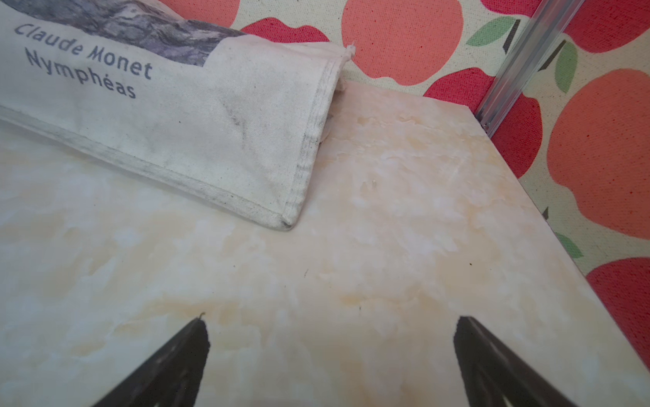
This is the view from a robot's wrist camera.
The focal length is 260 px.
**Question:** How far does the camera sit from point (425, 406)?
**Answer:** Close to 0.151 m.

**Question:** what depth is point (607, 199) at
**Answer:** That's 0.278 m.

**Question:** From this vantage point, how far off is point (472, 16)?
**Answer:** About 0.367 m from the camera.

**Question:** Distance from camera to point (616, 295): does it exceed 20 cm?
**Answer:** Yes

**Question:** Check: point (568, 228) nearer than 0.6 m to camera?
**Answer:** Yes

